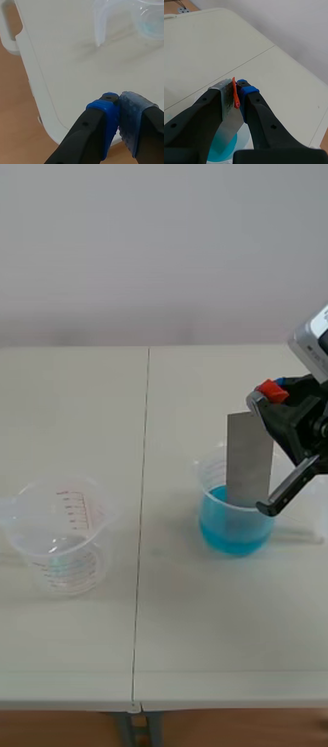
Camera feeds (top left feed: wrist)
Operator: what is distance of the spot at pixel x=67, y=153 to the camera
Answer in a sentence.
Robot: The distance from the camera to the spot at pixel x=67, y=153 is 3 inches.
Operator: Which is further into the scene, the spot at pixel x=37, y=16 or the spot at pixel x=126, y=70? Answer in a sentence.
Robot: Measured from the camera, the farther of the spot at pixel x=37, y=16 and the spot at pixel x=126, y=70 is the spot at pixel x=37, y=16.
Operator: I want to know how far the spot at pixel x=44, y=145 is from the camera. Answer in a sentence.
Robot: The distance from the camera to the spot at pixel x=44, y=145 is 20 inches.
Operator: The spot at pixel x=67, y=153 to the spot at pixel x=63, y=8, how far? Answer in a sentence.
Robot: Going straight from the spot at pixel x=67, y=153 to the spot at pixel x=63, y=8 covers 13 inches.
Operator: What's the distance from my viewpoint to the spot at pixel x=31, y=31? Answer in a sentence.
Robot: Judging by eye, the spot at pixel x=31, y=31 is 14 inches from the camera.
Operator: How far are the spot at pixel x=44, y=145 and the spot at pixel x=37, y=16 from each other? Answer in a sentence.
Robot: The 3D distance between the spot at pixel x=44, y=145 and the spot at pixel x=37, y=16 comes to 12 inches.
